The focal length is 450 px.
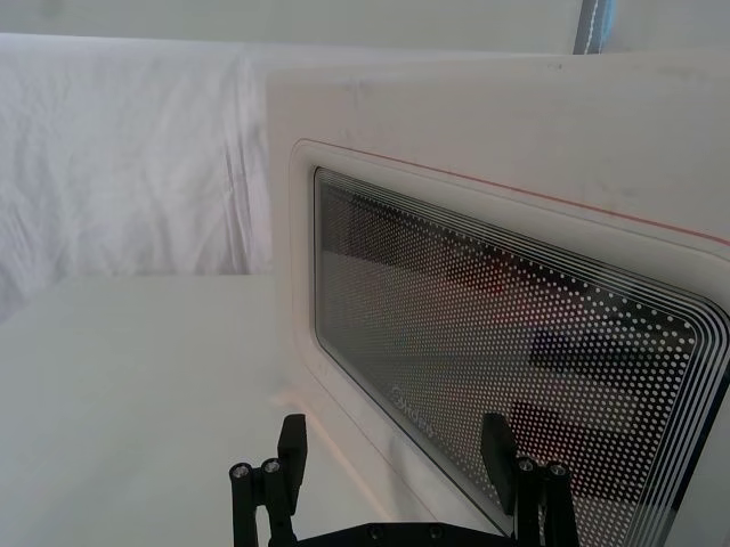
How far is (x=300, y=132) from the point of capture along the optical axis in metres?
0.274

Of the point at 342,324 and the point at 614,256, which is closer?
the point at 614,256

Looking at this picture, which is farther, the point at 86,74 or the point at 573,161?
the point at 86,74

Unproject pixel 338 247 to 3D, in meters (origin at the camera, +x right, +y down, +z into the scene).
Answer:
(-0.018, -0.016, 0.276)

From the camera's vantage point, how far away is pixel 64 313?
50.3 cm

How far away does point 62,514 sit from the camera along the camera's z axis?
0.912 feet

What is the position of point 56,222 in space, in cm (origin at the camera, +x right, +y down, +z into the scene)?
(-44.7, -7.4, 64.3)

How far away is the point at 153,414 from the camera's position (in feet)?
1.187

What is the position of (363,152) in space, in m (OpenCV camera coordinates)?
(-0.002, -0.060, 0.222)

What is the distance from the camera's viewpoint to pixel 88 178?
0.624 meters

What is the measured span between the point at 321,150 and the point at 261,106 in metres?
0.405

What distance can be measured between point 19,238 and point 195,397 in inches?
18.54

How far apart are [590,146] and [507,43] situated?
84.5cm

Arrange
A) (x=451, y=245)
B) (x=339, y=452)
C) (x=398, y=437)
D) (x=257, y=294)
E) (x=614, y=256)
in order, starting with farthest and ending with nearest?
(x=257, y=294), (x=339, y=452), (x=398, y=437), (x=451, y=245), (x=614, y=256)

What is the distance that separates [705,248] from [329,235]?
20.5cm

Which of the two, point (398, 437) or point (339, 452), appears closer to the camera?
point (398, 437)

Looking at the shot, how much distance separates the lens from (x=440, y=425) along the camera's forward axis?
21.9 cm

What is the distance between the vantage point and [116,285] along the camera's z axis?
57.8cm

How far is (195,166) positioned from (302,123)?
0.418m

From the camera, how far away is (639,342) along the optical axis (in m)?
0.130

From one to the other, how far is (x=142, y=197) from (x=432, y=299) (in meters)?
0.570

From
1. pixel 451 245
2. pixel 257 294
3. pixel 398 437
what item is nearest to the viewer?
pixel 451 245

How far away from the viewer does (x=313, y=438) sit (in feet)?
1.108
